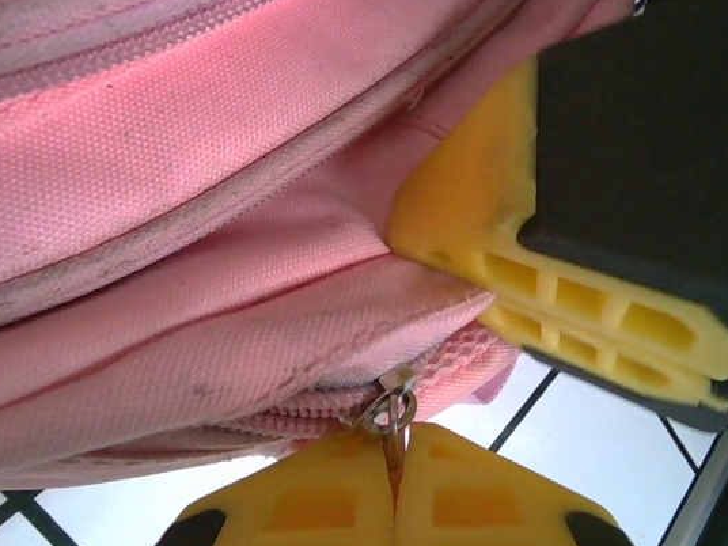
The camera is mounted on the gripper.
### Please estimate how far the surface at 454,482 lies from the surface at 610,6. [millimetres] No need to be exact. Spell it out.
one hundred fourteen millimetres

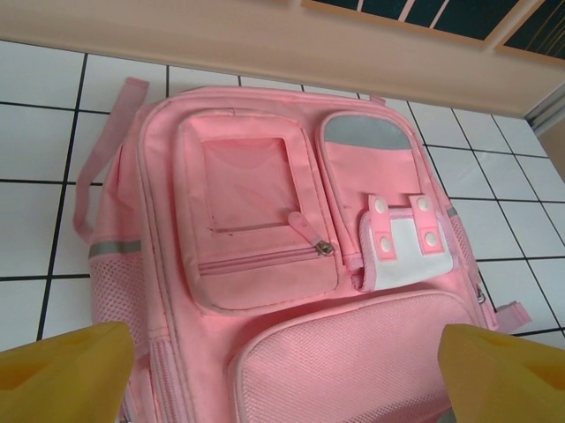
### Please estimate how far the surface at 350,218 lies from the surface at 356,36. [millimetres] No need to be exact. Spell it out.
three hundred fifty-nine millimetres

